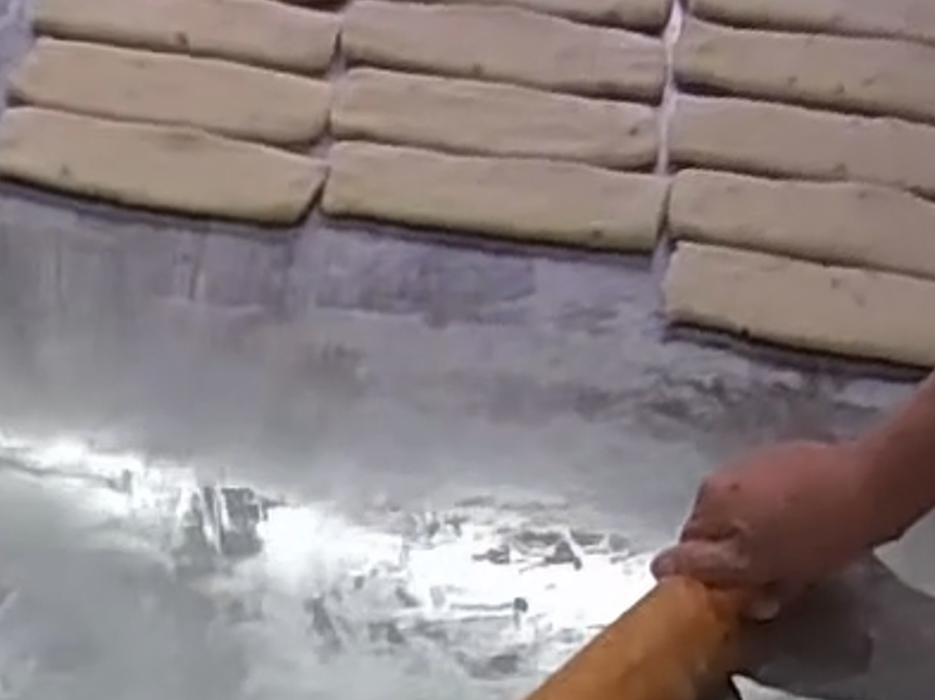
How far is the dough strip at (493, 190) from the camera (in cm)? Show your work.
Opposite edges: (326, 179), (663, 216)
True span ≈ 20.1 cm
Span in the image = sqrt((663 - 326)^2 + (216 - 179)^2) = 339 px
Focal length ≈ 1450 px
Depth = focal length * true span / span in the image = 1450 * 20.1 / 339 = 86.0 cm
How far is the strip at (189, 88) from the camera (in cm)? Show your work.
Opposite edges: (19, 65), (327, 116)
True span ≈ 19.5 cm
Span in the image = sqrt((327 - 19)^2 + (116 - 65)^2) = 312 px
Depth = focal length * true span / span in the image = 1450 * 19.5 / 312 = 90.6 cm
